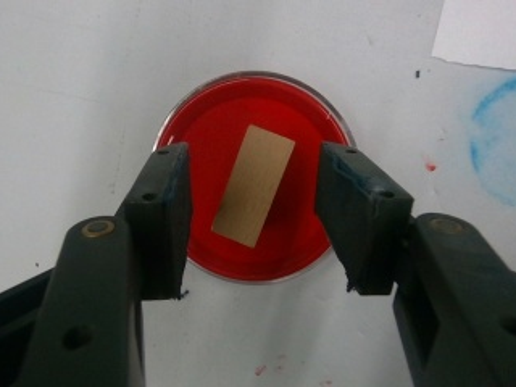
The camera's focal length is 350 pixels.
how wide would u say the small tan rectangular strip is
Around 15 mm
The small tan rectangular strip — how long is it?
Around 35 mm
